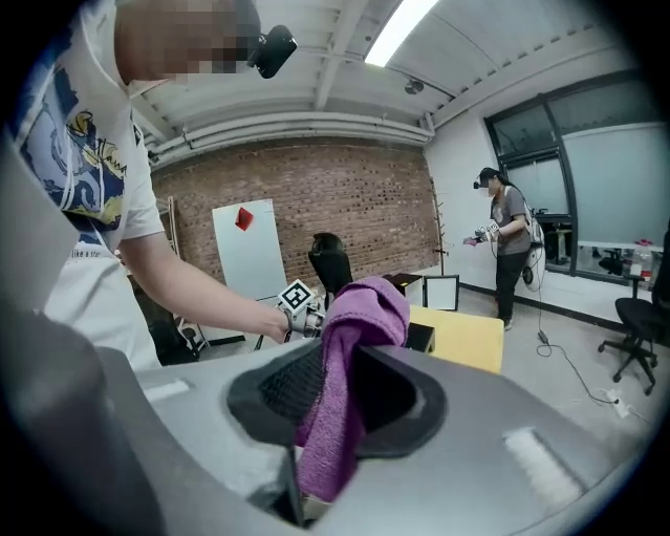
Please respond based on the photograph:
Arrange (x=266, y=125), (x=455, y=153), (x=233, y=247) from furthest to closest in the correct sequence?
1. (x=455, y=153)
2. (x=266, y=125)
3. (x=233, y=247)

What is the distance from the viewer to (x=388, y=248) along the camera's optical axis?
2240 millimetres

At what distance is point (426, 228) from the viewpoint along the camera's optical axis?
2355 mm

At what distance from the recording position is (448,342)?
0.404m

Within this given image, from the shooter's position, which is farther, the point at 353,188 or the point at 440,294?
the point at 353,188

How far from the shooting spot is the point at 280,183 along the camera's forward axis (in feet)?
5.728

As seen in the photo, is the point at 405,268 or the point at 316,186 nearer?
the point at 316,186

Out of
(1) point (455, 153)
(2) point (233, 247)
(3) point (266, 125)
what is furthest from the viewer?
(1) point (455, 153)

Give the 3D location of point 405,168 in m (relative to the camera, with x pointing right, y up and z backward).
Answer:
(1.108, 1.582, -2.128)

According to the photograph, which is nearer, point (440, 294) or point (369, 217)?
point (440, 294)

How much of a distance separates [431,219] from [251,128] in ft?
9.459

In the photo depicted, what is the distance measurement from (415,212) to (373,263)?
43.33 inches

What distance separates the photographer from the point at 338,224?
79.13 inches

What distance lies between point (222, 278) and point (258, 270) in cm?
87.7

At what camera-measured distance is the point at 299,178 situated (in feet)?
5.887

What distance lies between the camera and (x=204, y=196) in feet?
4.988

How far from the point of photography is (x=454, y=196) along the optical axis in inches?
77.21

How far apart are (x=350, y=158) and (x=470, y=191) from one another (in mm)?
1780

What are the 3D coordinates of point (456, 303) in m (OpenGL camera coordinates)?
(1.422, -0.425, -1.556)

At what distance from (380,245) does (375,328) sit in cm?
222.5

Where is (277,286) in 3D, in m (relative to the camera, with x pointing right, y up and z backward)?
(-0.502, -0.165, -1.331)

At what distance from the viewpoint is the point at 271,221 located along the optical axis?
1241 mm

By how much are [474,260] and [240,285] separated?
2990mm
